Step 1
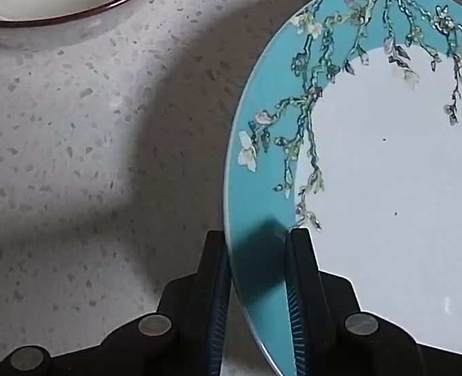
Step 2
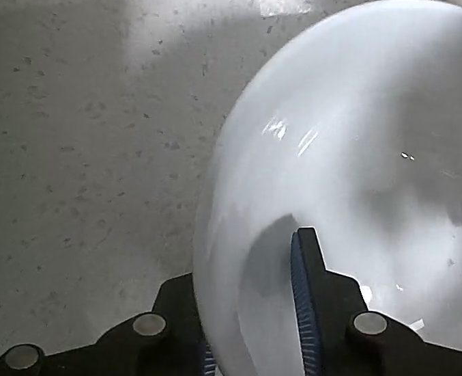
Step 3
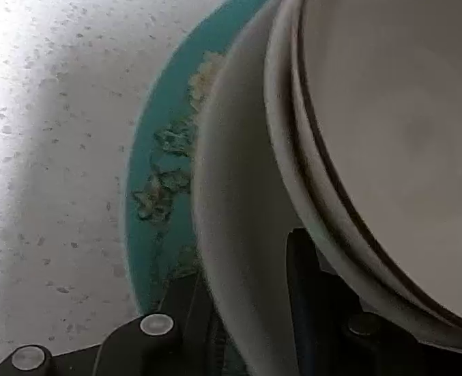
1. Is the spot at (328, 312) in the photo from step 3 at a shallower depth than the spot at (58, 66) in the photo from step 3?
yes
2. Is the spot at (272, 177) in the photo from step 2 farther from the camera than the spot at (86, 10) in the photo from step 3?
no
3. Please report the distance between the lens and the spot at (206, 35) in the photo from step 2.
0.173 m
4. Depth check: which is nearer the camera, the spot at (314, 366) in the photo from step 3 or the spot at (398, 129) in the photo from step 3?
the spot at (314, 366) in the photo from step 3
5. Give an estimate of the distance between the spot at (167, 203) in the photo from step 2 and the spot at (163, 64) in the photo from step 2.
0.059 m
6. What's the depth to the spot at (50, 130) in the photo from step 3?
0.186 m
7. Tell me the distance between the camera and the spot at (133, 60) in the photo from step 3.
0.199 m
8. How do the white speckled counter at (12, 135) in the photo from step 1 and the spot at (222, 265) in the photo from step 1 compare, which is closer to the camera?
the spot at (222, 265) in the photo from step 1
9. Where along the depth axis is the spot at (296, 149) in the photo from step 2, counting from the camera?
0.125 m
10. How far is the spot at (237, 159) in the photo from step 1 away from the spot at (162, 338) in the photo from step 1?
0.073 m
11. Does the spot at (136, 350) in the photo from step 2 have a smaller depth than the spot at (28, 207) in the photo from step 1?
yes
